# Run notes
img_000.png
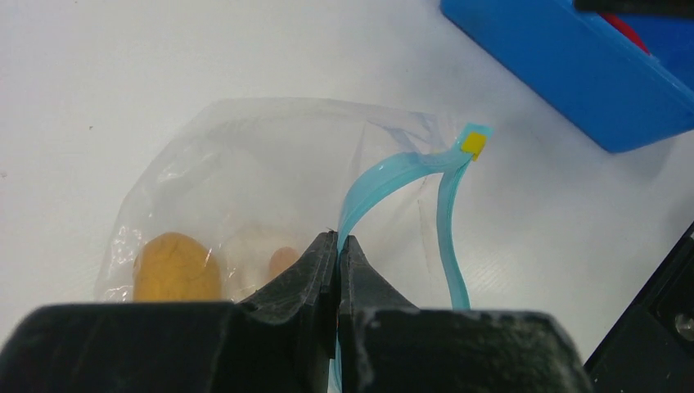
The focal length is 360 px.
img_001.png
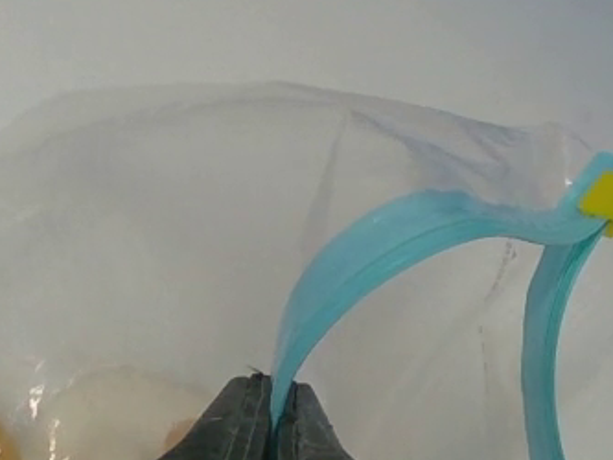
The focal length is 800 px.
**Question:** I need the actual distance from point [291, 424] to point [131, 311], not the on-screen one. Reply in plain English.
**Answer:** Close to 0.232 m.

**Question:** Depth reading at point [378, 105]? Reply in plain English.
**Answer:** The camera is 0.408 m from point [378, 105].

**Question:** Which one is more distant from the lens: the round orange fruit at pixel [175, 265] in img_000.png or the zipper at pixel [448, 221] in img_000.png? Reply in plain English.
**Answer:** the zipper

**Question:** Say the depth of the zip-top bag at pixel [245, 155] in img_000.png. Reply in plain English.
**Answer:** 0.356 m, roughly.

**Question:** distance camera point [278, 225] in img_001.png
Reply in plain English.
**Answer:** It's 0.361 m away.

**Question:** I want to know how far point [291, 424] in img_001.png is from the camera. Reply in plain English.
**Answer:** 0.117 m from the camera.

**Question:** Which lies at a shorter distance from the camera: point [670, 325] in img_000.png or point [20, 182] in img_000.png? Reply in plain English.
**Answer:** Should be point [20, 182] in img_000.png.

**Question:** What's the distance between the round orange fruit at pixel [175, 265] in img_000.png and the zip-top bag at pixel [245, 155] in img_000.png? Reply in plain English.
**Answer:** approx 0.126 m

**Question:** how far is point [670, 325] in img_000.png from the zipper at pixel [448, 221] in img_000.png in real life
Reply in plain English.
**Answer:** Best guess: 0.283 m.

